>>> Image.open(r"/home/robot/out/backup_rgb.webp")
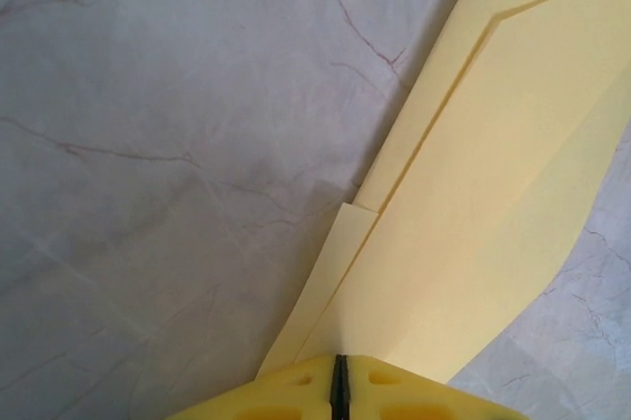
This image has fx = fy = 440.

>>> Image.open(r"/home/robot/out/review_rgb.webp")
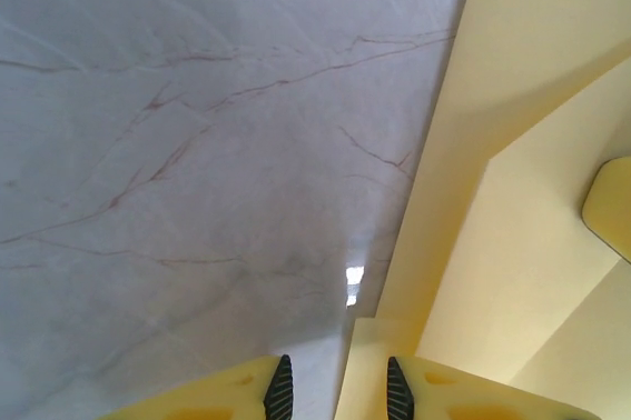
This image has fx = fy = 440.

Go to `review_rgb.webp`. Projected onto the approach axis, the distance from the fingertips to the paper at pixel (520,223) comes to 0.031 m.
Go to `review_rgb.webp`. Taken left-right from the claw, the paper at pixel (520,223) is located 0.047 m to the right.
